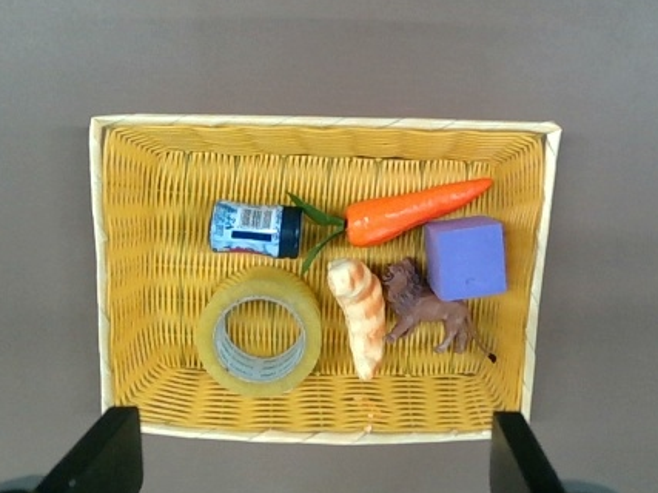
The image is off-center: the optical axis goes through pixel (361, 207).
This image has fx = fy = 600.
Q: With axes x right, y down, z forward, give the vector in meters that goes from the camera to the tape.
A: (-0.101, 0.152, 0.540)
